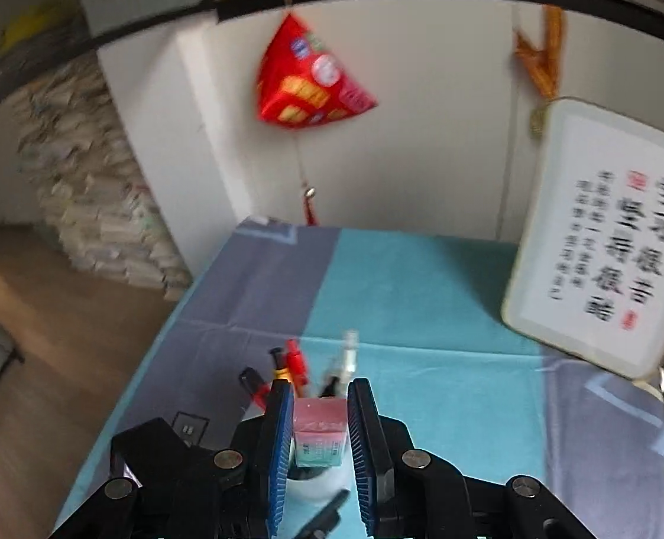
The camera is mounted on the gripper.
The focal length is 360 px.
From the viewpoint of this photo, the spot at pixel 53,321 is 125 cm away.
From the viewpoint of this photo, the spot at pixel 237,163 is 74 cm away.
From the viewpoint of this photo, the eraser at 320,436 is 11 cm away.
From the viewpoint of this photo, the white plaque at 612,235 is 26 cm away.
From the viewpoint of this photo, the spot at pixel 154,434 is 15 cm away.
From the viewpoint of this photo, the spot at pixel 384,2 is 44 cm away.
